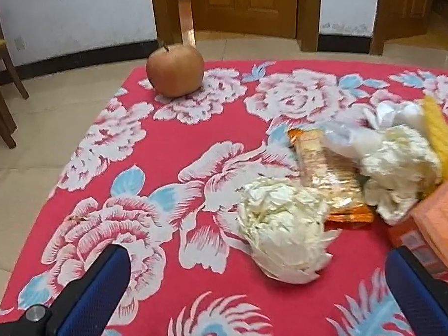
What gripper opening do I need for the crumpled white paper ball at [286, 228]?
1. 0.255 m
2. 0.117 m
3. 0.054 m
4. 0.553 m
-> 3.
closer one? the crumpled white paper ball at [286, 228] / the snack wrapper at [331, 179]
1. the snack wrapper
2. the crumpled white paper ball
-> 2.
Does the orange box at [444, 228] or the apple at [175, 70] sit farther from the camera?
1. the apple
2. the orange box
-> 1.
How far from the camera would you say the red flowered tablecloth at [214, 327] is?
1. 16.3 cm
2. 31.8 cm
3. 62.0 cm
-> 1.
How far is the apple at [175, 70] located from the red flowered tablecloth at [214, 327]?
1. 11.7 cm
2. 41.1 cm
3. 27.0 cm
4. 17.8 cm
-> 3.
